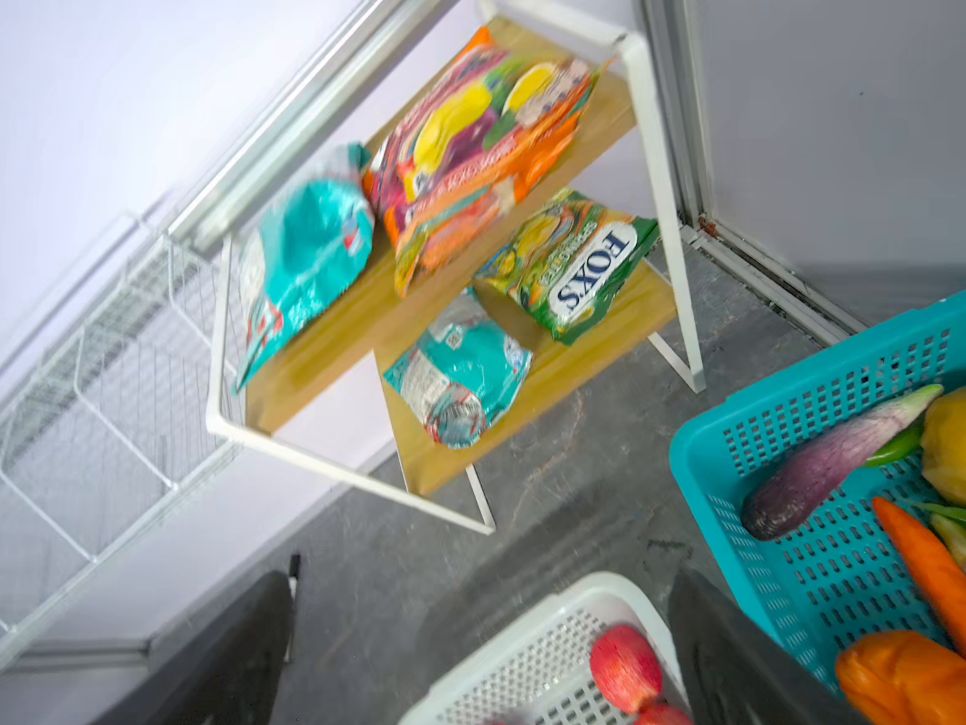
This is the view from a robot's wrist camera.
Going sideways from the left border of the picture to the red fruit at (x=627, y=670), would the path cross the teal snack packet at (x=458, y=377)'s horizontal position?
Yes.

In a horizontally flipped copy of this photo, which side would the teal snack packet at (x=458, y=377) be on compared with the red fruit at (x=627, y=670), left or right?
Right.

